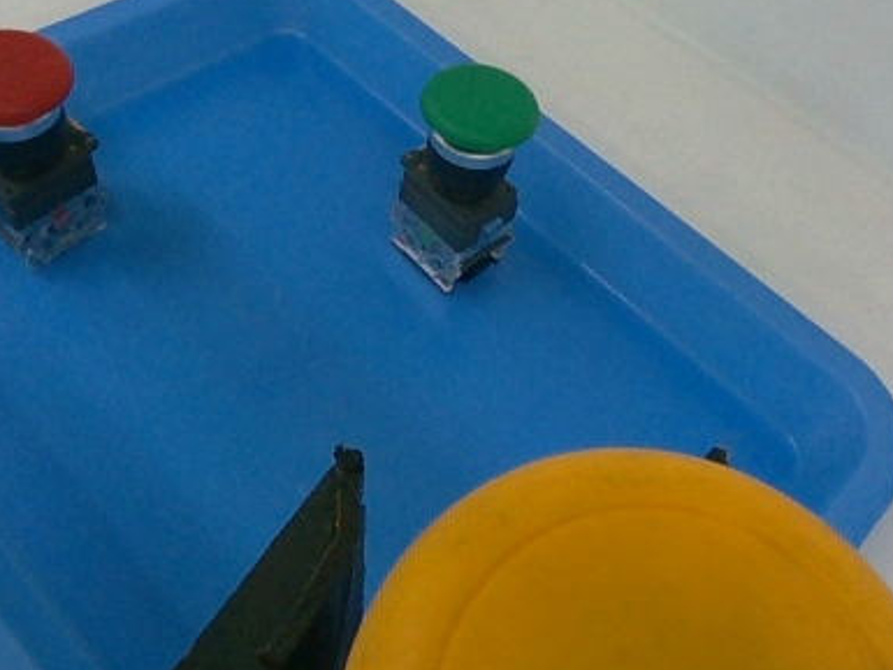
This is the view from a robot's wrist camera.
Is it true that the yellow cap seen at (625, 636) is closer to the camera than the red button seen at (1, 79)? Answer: yes
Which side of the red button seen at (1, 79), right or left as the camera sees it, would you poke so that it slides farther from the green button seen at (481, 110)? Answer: right
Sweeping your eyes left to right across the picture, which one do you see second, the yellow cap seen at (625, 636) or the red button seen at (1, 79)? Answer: the yellow cap
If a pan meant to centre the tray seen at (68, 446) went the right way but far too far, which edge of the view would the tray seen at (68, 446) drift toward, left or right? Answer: right
